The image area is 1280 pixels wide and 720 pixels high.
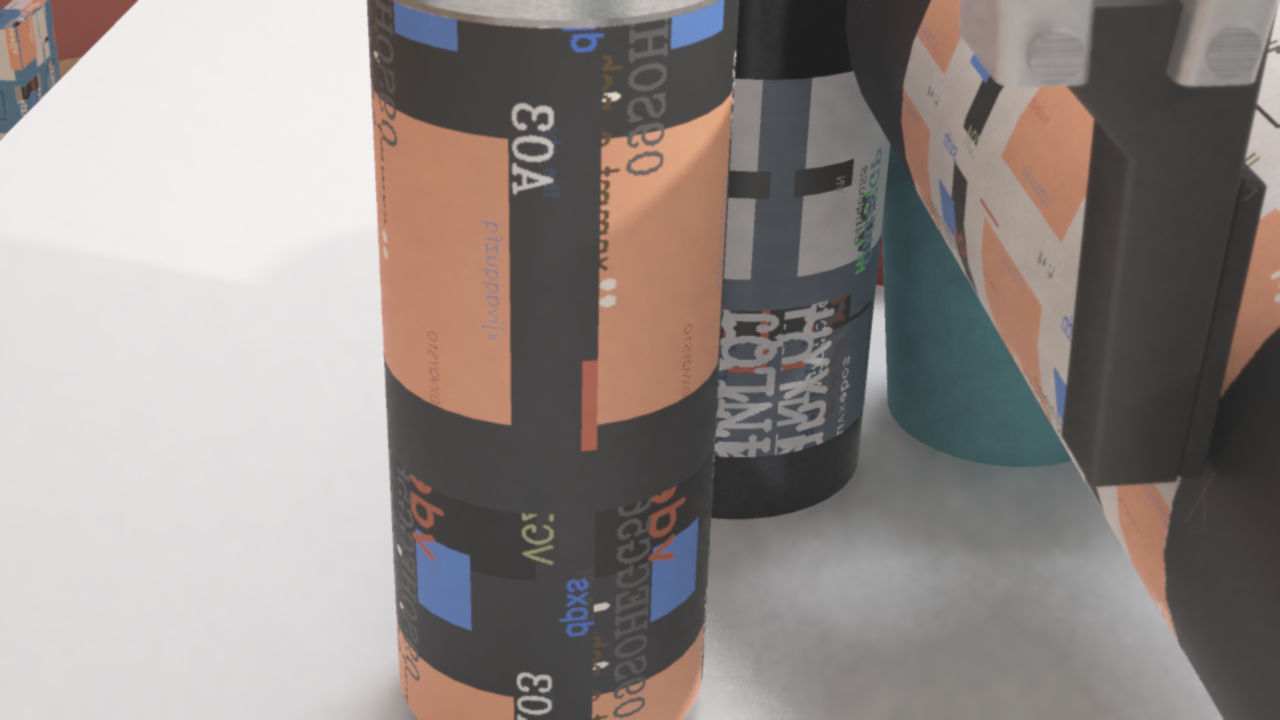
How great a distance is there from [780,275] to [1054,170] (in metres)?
0.122

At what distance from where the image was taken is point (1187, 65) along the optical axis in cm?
14.6

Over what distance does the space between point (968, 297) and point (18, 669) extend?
196 mm

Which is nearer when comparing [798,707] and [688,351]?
[688,351]

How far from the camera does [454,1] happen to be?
232 mm

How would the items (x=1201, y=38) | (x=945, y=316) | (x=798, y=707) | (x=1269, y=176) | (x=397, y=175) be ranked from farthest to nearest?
(x=945, y=316)
(x=798, y=707)
(x=397, y=175)
(x=1269, y=176)
(x=1201, y=38)

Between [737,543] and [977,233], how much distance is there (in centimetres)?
12.9

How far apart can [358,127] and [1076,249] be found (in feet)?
1.232

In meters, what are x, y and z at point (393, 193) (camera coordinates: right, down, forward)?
(-0.035, -0.024, 0.253)

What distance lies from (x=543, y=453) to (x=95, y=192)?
0.286m

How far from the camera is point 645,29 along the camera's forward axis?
9.17 inches

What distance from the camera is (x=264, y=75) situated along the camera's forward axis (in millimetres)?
592

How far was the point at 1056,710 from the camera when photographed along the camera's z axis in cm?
31.2

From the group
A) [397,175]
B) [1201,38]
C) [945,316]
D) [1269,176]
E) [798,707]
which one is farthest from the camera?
[945,316]

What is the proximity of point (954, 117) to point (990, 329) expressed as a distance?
0.399 feet

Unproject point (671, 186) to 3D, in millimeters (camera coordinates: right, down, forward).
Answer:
(4, -24, 247)

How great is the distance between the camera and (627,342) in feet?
0.834

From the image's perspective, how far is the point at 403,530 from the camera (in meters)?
0.282

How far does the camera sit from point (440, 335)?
256mm

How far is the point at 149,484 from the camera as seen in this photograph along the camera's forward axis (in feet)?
1.209

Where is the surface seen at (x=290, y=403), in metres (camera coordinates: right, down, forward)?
(-0.079, 0.010, 0.400)

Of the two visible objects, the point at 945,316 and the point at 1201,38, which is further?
the point at 945,316
